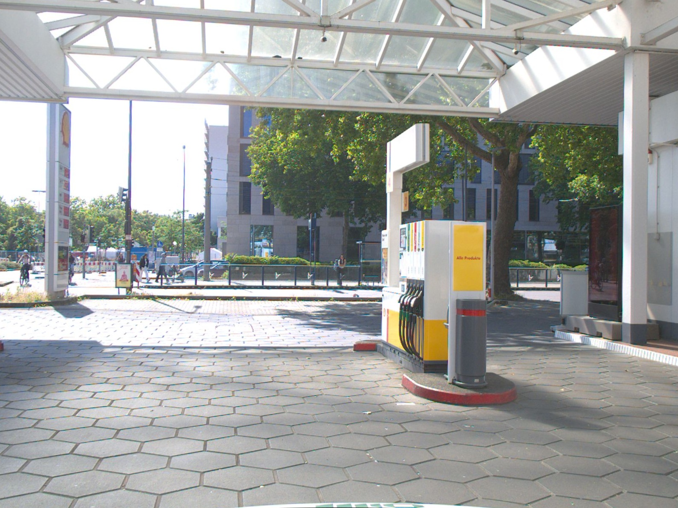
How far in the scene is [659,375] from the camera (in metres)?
9.16

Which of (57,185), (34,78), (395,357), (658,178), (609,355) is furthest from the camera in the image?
(57,185)

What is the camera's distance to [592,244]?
1367 cm

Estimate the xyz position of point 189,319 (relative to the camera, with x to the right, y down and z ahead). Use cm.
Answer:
(-375, 156, 1709)

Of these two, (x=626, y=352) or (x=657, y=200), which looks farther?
(x=657, y=200)

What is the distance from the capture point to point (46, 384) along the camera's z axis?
26.2ft

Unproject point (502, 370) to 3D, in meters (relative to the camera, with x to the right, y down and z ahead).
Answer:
(2.28, 1.55, 9.60)

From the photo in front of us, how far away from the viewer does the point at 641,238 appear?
38.6 ft

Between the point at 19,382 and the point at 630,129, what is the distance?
33.6 feet

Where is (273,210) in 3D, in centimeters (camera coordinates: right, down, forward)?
(-712, -448, 7391)

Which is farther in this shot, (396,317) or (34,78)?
(34,78)

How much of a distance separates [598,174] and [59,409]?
1928 cm

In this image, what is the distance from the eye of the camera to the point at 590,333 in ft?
42.9

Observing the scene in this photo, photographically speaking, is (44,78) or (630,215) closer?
(630,215)

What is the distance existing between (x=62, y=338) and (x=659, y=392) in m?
9.81

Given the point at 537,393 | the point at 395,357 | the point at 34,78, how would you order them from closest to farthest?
the point at 537,393, the point at 395,357, the point at 34,78

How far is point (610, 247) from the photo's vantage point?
1306cm

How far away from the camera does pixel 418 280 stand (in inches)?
357

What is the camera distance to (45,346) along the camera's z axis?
11.3 m

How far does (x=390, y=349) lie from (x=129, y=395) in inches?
169

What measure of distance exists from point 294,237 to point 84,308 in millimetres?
55413

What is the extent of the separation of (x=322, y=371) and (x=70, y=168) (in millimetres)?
16993

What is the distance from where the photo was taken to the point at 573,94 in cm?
1503
